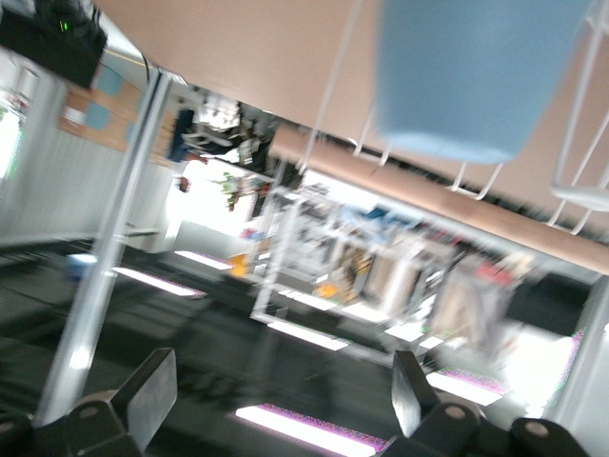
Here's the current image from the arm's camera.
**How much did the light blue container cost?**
I can't tell what the light blue container cost from the photo.

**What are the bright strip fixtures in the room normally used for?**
They are normally used to light up the room.

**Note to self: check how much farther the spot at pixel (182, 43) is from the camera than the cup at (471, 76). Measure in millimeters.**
463 mm

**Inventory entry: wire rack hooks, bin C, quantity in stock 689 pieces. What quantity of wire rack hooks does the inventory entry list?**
The entry lists 689 pieces in stock.

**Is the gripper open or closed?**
The gripper is open.

